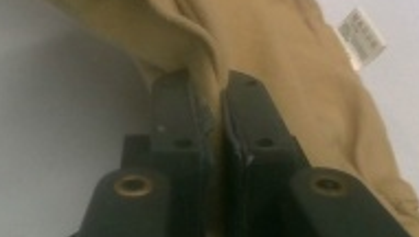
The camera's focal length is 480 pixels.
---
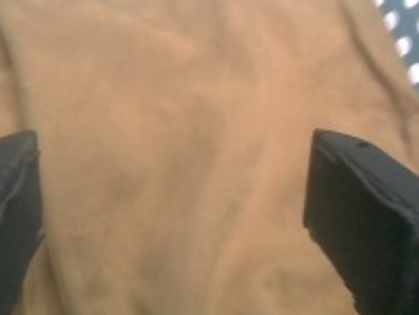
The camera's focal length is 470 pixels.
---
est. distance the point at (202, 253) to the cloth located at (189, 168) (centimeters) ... 3.1
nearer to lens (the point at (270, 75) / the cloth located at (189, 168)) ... cloth located at (189, 168)
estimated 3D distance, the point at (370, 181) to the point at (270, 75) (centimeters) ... 12.0
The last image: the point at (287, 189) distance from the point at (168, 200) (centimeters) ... 4.7
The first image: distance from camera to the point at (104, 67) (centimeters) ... 17.7
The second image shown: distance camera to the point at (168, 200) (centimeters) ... 15.8
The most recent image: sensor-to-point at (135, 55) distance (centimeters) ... 18.3
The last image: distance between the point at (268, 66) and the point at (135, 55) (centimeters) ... 5.6
